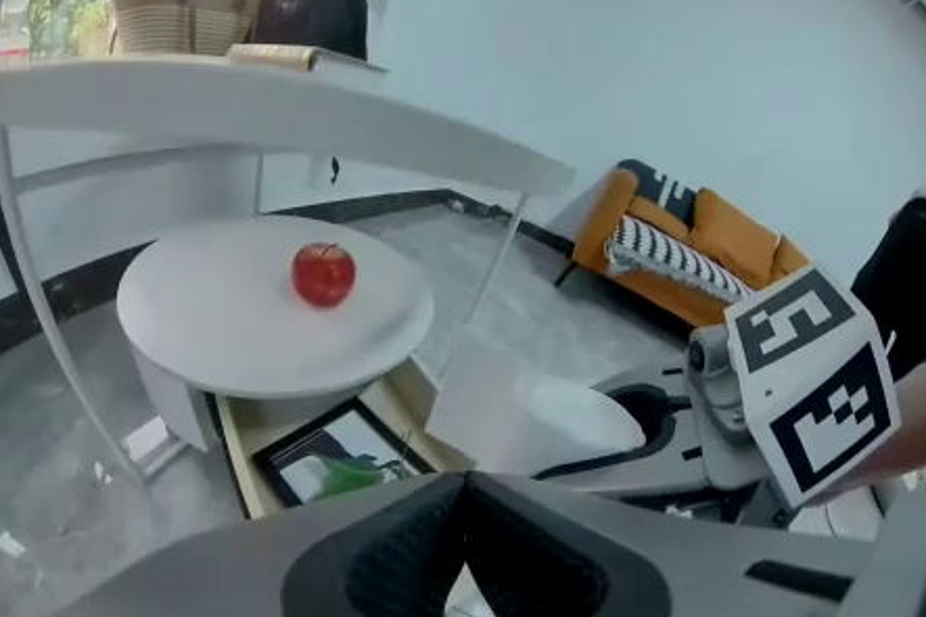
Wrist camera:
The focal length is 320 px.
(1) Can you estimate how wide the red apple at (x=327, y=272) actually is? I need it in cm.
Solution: 7.7
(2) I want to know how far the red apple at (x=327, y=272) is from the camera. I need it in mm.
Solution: 362
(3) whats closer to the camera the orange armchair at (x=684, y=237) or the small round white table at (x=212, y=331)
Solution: small round white table
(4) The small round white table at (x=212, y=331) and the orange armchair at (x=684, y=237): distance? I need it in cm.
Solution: 182.2
